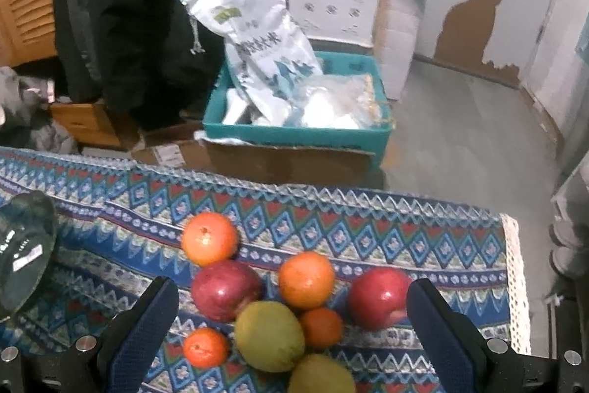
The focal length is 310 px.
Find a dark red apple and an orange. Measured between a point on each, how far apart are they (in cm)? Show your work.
Dark red apple: at (224, 286), depth ~ 28.7 cm
Orange: at (306, 277), depth ~ 30.6 cm
Difference across the image ~ 8.1 cm
Depth difference = 30.6 - 28.7 = 1.9 cm
Total distance = sqrt(difference across the image**2 + depth difference**2) = sqrt(8.1**2 + 1.9**2) = 8.3 cm
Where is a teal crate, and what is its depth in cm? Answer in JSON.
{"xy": [372, 141], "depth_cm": 53.9}
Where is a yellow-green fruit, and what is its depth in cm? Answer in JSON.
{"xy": [268, 335], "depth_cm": 26.4}
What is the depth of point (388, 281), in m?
0.283
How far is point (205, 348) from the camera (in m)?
0.268
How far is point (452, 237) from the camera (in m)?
0.364
